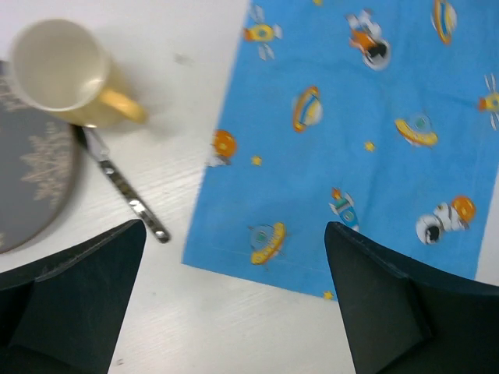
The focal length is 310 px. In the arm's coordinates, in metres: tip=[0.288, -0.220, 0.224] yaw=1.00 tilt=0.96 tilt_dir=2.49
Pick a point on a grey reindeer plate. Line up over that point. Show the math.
Grey reindeer plate: pixel (39, 148)
Where the gripper would land: (221, 220)
Gap right in the image ~ -0.201 m
Gap up in the image ~ 0.079 m
Image right, in the arm's axes = (cos(yaw), sin(yaw)) = (cos(1.00), sin(1.00)) = (0.540, 0.841)
Image up, in the arm's axes = (-sin(yaw), cos(yaw)) = (-0.841, 0.540)
Move = gap right * image right + gap up * image up = -0.201 * (0.540, 0.841) + 0.079 * (-0.841, 0.540) = (-0.175, -0.126) m
Target = tip + move = (0.288, -0.220) + (-0.175, -0.126) = (0.113, -0.346) m
Distance to move = sqrt((-0.175)**2 + (-0.126)**2) = 0.216 m
Lined up before the move (within 0.02 m)? 0.216 >= 0.02, so no
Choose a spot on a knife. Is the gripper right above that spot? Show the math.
Knife: pixel (87, 135)
Where the gripper would land: (221, 220)
Gap right in the image ~ -0.153 m
Gap up in the image ~ 0.096 m
Image right, in the arm's axes = (cos(yaw), sin(yaw)) = (cos(1.00), sin(1.00)) = (0.540, 0.841)
Image up, in the arm's axes = (-sin(yaw), cos(yaw)) = (-0.841, 0.540)
Move = gap right * image right + gap up * image up = -0.153 * (0.540, 0.841) + 0.096 * (-0.841, 0.540) = (-0.163, -0.077) m
Target = tip + move = (0.288, -0.220) + (-0.163, -0.077) = (0.125, -0.297) m
Distance to move = sqrt((-0.163)**2 + (-0.077)**2) = 0.180 m
Lined up (within 0.02 m)? 0.180 >= 0.02, so no
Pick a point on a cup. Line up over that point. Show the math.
Cup: pixel (61, 72)
Where the gripper would land: (221, 220)
Gap right in the image ~ -0.155 m
Gap up in the image ~ 0.141 m
Image right, in the arm's axes = (cos(yaw), sin(yaw)) = (cos(1.00), sin(1.00)) = (0.540, 0.841)
Image up, in the arm's axes = (-sin(yaw), cos(yaw)) = (-0.841, 0.540)
Move = gap right * image right + gap up * image up = -0.155 * (0.540, 0.841) + 0.141 * (-0.841, 0.540) = (-0.202, -0.054) m
Target = tip + move = (0.288, -0.220) + (-0.202, -0.054) = (0.086, -0.274) m
Distance to move = sqrt((-0.202)**2 + (-0.054)**2) = 0.209 m
Lined up before the move (within 0.02 m)? 0.209 >= 0.02, so no
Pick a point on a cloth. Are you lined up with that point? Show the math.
Cloth: pixel (359, 121)
Where the gripper would land: (221, 220)
Gap right in the image ~ 0.167 m
Gap up in the image ~ 0.121 m
Image right, in the arm's axes = (cos(yaw), sin(yaw)) = (cos(1.00), sin(1.00)) = (0.540, 0.841)
Image up, in the arm's axes = (-sin(yaw), cos(yaw)) = (-0.841, 0.540)
Move = gap right * image right + gap up * image up = 0.167 * (0.540, 0.841) + 0.121 * (-0.841, 0.540) = (-0.012, 0.206) m
Target = tip + move = (0.288, -0.220) + (-0.012, 0.206) = (0.276, -0.014) m
Distance to move = sqrt((-0.012)**2 + 0.206**2) = 0.206 m
Lined up (within 0.02 m)? 0.206 >= 0.02, so no
